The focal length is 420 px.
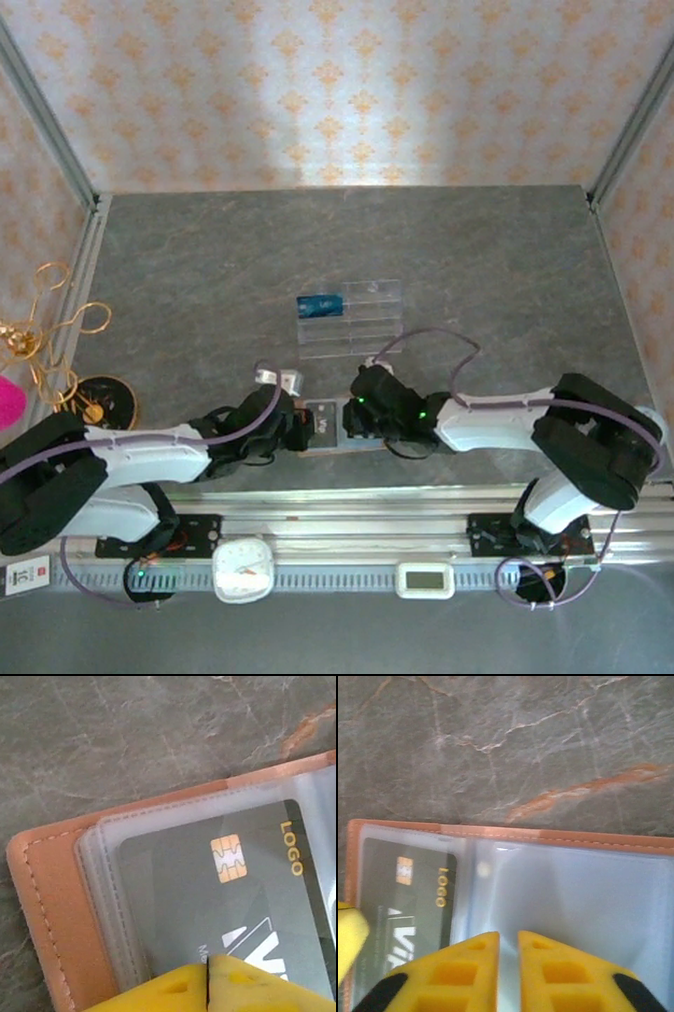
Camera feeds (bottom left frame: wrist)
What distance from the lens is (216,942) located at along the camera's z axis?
4.09 inches

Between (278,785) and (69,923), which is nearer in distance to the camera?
(69,923)

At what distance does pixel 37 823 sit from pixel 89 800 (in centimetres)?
1.4

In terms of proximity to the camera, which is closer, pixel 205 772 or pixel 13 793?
pixel 13 793

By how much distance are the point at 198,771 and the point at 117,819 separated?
0.031 m

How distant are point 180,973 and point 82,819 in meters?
0.044

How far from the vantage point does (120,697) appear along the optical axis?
113 millimetres

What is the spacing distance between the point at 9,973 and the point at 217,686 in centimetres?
9.5

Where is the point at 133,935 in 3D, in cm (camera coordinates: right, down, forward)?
(-0.8, 2.1, 9.9)

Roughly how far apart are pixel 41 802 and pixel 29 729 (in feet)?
0.059

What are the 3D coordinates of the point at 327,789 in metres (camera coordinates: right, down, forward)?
(0.051, -0.017, 0.130)

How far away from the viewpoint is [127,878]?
0.100 metres

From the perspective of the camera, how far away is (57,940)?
9.7 cm

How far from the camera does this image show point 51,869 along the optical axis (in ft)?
0.321

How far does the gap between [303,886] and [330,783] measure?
3.8cm

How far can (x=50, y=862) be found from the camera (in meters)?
0.098

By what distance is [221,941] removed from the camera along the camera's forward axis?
4.10 inches

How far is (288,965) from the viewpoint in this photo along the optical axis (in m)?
0.110

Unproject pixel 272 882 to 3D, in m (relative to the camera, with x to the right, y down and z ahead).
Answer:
(0.028, 0.010, 0.111)

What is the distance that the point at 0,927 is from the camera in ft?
0.316

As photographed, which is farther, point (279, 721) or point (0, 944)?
point (279, 721)
